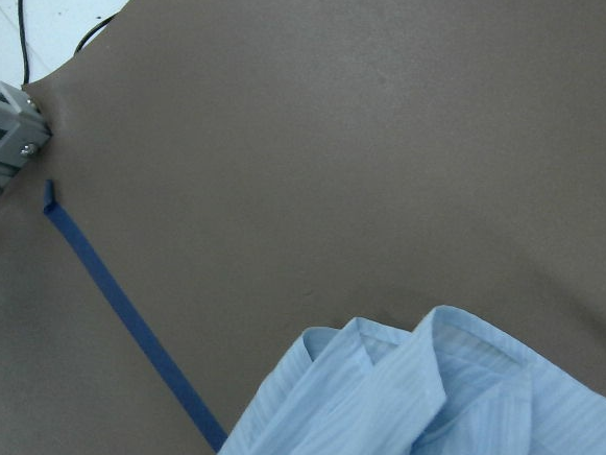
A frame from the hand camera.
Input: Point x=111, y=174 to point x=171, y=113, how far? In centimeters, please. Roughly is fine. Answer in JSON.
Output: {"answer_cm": 5}
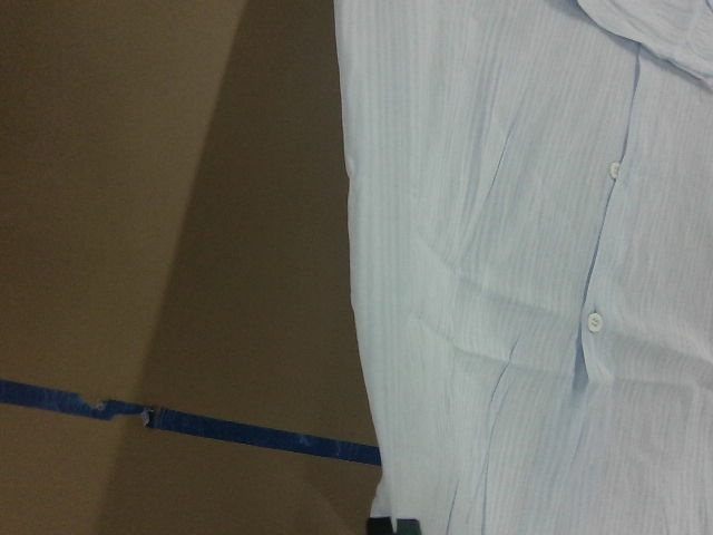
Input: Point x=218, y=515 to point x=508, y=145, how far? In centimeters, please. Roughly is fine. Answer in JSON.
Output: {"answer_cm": 28}
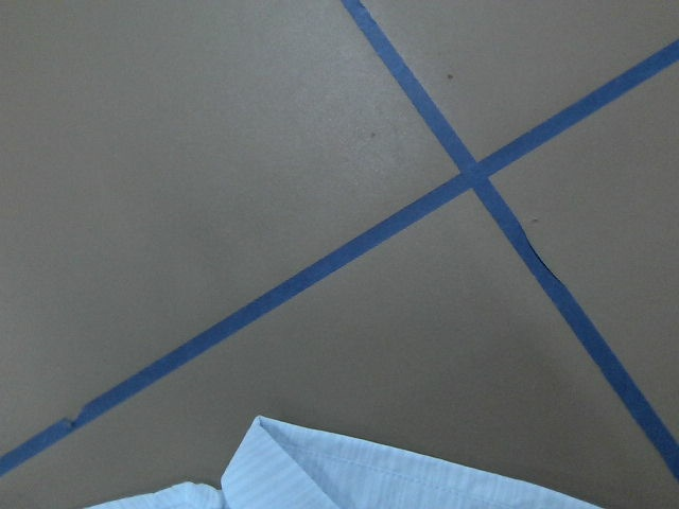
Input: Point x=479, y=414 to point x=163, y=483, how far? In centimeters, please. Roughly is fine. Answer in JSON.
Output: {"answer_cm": 17}
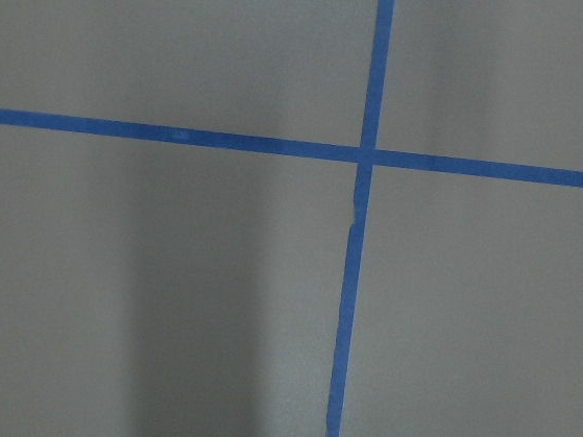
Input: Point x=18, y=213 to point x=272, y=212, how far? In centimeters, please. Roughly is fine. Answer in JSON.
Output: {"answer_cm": 17}
